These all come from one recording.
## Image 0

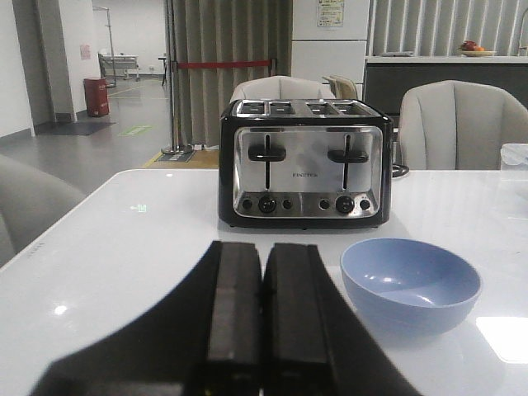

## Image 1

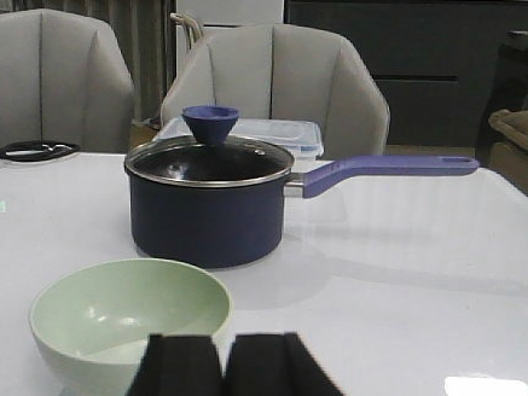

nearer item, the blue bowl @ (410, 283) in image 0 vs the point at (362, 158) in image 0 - the blue bowl @ (410, 283) in image 0
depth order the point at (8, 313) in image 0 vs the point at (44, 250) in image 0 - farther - the point at (44, 250) in image 0
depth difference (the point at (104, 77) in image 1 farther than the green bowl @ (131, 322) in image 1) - 907 mm
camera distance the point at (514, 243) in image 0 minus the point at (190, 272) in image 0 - 495 mm
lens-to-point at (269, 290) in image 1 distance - 545 mm
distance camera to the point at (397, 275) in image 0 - 469 mm
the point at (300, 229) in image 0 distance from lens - 632 mm
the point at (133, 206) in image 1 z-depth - 592 mm
